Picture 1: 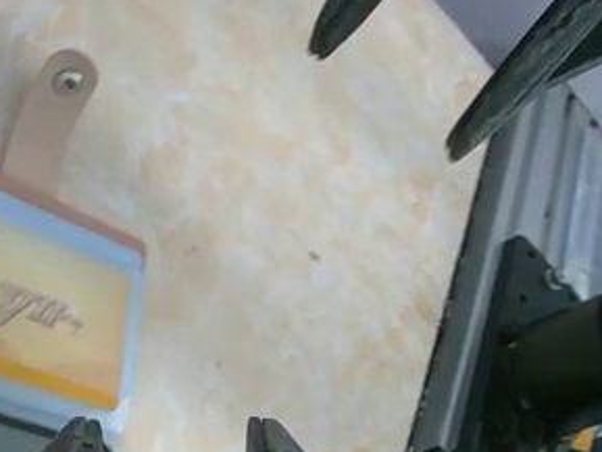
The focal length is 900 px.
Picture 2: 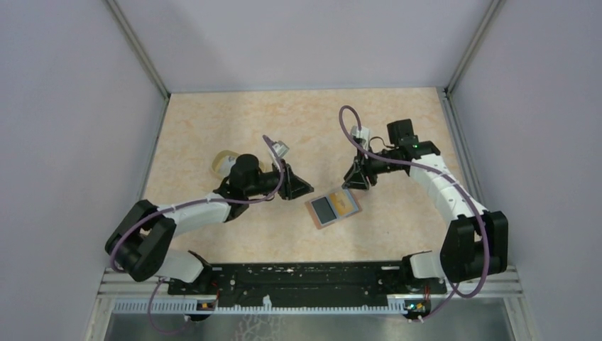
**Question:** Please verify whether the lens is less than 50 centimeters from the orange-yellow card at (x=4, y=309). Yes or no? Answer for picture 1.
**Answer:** yes

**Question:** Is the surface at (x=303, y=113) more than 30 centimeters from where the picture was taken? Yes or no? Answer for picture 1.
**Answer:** yes

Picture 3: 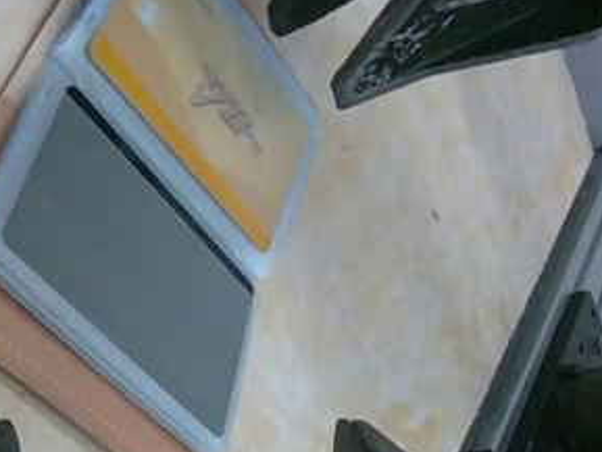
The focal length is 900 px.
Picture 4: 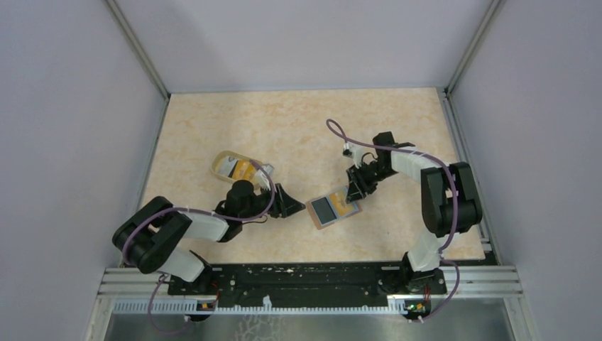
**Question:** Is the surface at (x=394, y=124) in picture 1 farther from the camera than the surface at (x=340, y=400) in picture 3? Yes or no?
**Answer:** yes

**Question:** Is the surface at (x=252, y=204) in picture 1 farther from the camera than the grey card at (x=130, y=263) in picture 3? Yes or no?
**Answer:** yes

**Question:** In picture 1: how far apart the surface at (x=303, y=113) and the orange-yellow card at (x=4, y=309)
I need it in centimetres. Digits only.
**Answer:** 23.3

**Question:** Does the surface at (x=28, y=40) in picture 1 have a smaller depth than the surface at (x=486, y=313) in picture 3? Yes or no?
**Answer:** yes

